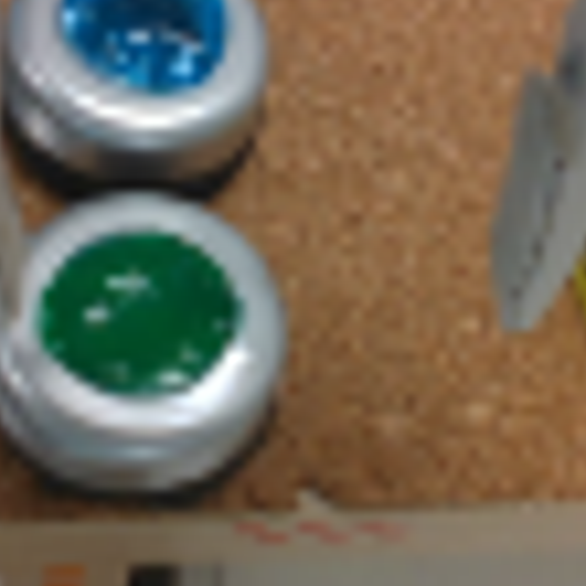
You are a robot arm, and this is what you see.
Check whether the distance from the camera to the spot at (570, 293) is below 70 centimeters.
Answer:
yep
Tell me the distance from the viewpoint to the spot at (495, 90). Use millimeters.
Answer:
~345 millimeters
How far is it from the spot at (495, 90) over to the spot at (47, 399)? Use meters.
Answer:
~0.178 meters
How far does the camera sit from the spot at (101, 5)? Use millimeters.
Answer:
~276 millimeters
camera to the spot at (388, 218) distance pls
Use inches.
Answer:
~12.5 inches
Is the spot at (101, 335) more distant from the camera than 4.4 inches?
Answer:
yep
